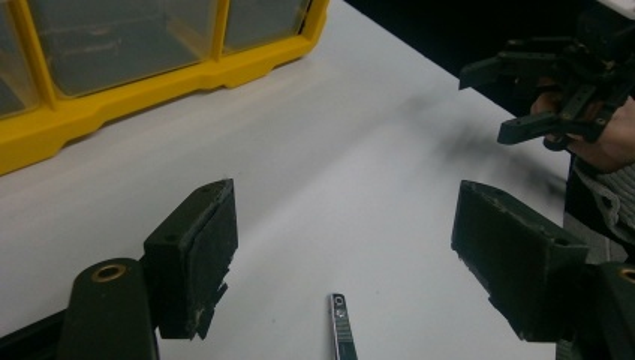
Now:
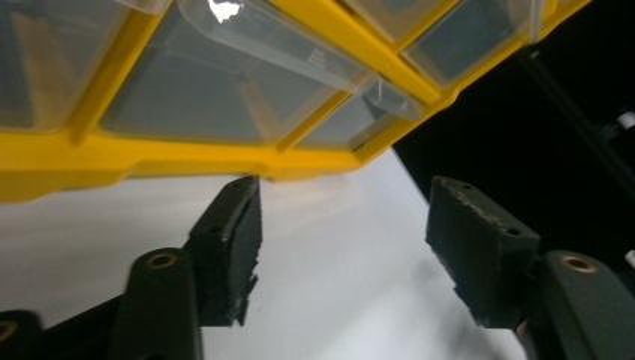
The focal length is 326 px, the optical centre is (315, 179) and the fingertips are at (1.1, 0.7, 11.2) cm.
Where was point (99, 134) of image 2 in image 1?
[65, 98]
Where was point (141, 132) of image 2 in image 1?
[93, 87]
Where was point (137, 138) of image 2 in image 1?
[93, 93]
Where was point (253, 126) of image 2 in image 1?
[188, 51]
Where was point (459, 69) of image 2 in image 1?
out of view
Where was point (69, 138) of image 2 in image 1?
[49, 107]
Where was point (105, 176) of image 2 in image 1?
[85, 124]
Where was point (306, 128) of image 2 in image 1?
[220, 30]
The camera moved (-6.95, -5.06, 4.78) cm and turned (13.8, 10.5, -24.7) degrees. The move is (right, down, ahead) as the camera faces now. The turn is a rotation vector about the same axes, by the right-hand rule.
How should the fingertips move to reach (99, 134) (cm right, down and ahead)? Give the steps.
Same point in image 1: (65, 98)
Lens distortion: small
Without the rotation = (65, 98) rotated by (-13.8, -10.5, 24.7) degrees = (29, 52)
Parallax in y = 52 - 134 = -82 px
Pixels from centre = 52 - 179 = -127 px
Depth = (focal length * move down - pixels from centre * move ahead) / parallax = (326 * (-5.06) - (-127) * 4.78) / (-82) = (-1649.56 - (-607.06)) / (-82) = -1042.5 / (-82) = 12.7 cm
Right of the camera = (x - centre x) * depth / focal length = (99 - 315) * 12.7 / 326 = -8.4 cm
Down from the camera = (y - centre y) * depth / focal length = (134 - 179) * 12.7 / 326 = -1.8 cm
Offset = (right, down, depth) - fingertips = (-8.4, -1.8, 12.7) - (1.1, 0.7, 11.2) = (-9.5, -2.5, 1.5) cm
Between the fingers? no
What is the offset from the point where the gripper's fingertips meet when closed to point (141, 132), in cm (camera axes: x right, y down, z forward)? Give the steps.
Same point in image 1: (93, 87)
Lens distortion: small
Without the rotation = (93, 87) rotated by (-13.8, -10.5, 24.7) degrees = (66, 58)
Parallax in x = 66 - 141 = -75 px
Pixels from centre = 66 - 315 = -249 px
Depth = (focal length * move right - pixels from centre * move ahead) / parallax = (326 * (-6.95) - (-249) * 4.78) / (-75) = (-2265.7 - (-1190.22)) / (-75) = -1075.48 / (-75) = 14.3 cm
Right of the camera = (x - centre x) * depth / focal length = (141 - 315) * 14.3 / 326 = -7.6 cm
Down from the camera = (y - centre y) * depth / focal length = (132 - 179) * 14.3 / 326 = -2.1 cm
Offset = (right, down, depth) - fingertips = (-7.6, -2.1, 14.3) - (1.1, 0.7, 11.2) = (-8.7, -2.8, 3.1) cm
Between the fingers? no
